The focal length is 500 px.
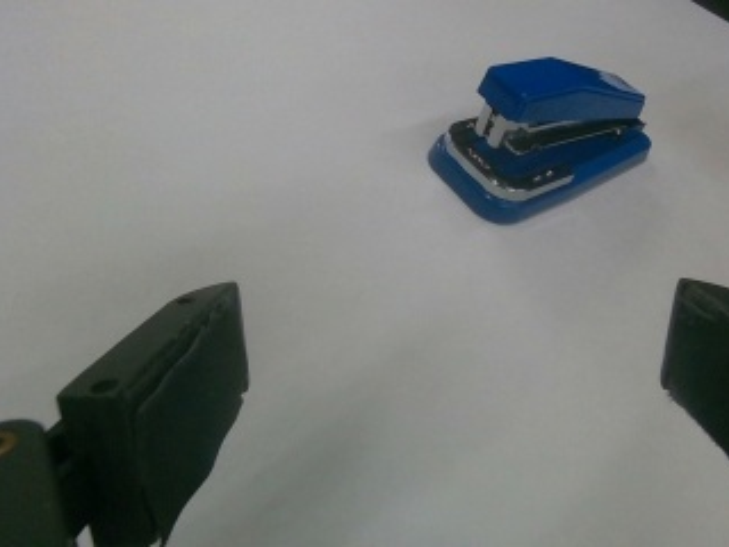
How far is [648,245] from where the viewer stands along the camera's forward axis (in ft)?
0.751

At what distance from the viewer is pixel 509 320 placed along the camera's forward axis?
0.187 meters

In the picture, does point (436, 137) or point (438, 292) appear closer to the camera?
point (438, 292)

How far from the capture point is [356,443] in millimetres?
149

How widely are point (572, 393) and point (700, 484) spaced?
50mm

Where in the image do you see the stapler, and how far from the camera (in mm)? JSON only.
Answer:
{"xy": [543, 135], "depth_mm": 223}

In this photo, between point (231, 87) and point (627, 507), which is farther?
point (231, 87)

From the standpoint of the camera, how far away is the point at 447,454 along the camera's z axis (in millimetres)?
151

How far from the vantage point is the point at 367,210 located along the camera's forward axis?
211 millimetres

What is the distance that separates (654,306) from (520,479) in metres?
0.108

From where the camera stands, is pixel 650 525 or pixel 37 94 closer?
pixel 650 525

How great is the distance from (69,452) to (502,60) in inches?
12.88

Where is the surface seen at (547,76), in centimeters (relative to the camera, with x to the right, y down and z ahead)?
(7.8, -8.3, 20.2)

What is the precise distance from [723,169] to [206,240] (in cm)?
30.1

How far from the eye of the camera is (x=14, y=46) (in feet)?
0.780

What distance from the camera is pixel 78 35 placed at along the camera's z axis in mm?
251

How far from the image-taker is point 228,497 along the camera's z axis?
13.5 cm

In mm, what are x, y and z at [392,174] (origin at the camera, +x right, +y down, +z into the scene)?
(14, -46, 228)
